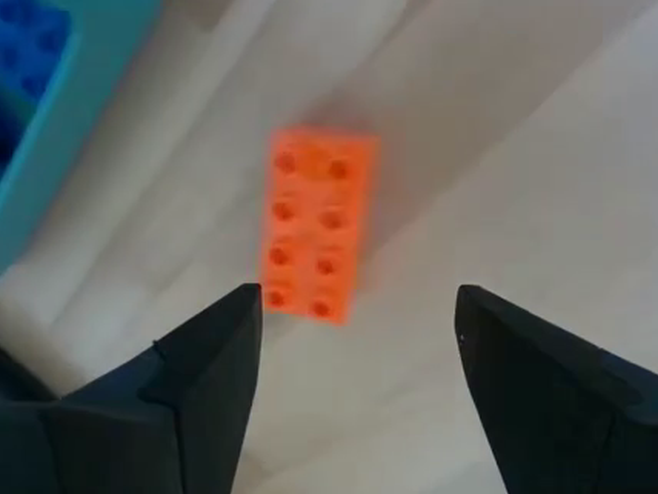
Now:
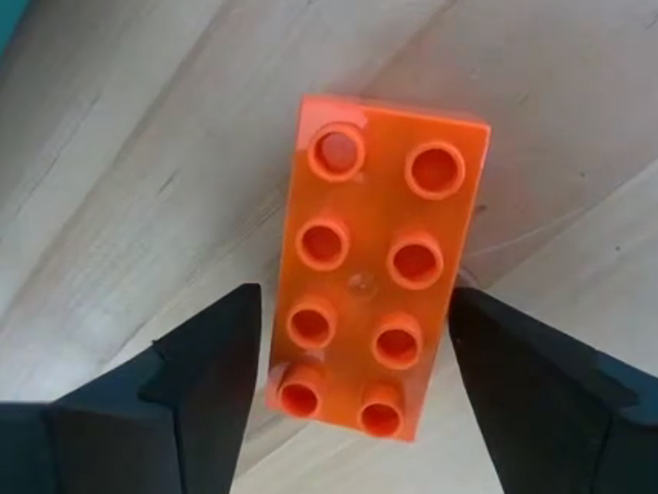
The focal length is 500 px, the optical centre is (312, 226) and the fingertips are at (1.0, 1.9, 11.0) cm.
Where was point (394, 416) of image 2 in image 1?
[329, 308]
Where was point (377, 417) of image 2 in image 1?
[319, 308]
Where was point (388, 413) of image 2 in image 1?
[325, 306]
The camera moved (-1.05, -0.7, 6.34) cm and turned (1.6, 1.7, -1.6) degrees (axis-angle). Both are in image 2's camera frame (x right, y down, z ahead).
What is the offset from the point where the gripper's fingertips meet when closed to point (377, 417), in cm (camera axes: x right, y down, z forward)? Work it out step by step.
Same point in image 1: (319, 308)
Lens distortion: small
Without the rotation = (319, 308) rotated by (-1.6, -1.7, 1.6) degrees = (302, 322)
Disparity in y = 322 - 417 = -95 px
Pixels from centre = 322 - 226 = 96 px
Depth = (focal length * move down - pixels from centre * move ahead) / disparity = (500 * (-0.7) - 96 * 6.34) / (-95) = (-350 - 608.64) / (-95) = -958.64 / (-95) = 10.1 cm
Right of the camera = (x - centre x) * depth / focal length = (377 - 312) * 10.1 / 500 = 1.3 cm
Down from the camera = (y - centre y) * depth / focal length = (417 - 226) * 10.1 / 500 = 3.9 cm
From the fingertips = (right, down, depth) - fingertips = (1.3, 3.9, 10.1) - (1.0, 1.9, 11.0) = (0.3, 2.0, -0.9) cm
Would the fingertips close on that exact spot? maybe
